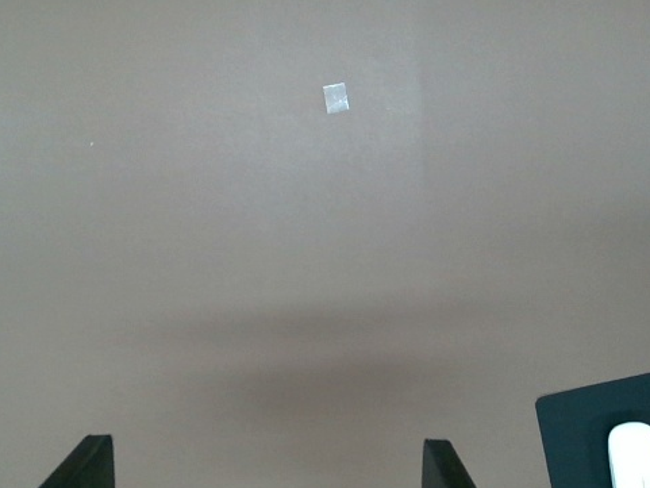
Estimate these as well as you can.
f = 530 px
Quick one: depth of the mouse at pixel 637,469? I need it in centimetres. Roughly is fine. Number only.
59

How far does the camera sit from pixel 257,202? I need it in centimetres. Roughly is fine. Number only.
59

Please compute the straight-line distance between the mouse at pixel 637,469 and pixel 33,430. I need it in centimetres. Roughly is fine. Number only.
70

